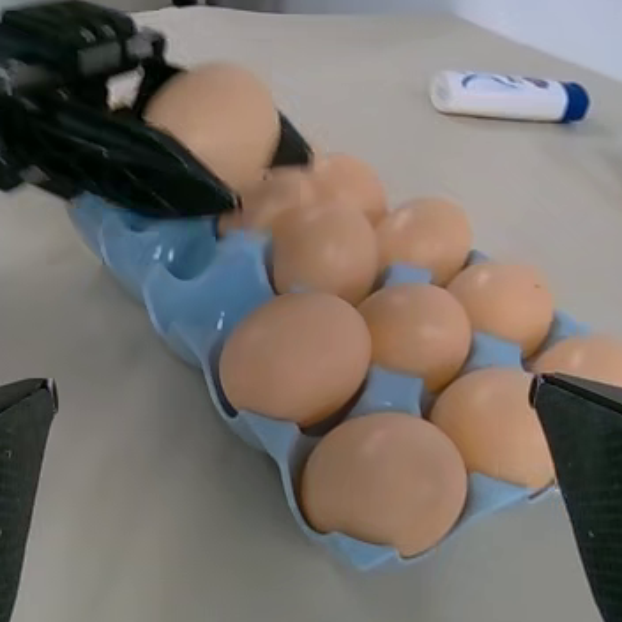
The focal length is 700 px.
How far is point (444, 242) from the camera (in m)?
0.260
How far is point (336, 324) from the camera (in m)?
0.209
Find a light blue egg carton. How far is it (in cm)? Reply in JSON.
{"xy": [198, 283], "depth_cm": 23.6}
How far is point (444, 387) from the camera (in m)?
0.229
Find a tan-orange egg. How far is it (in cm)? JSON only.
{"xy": [419, 324], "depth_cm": 22.7}
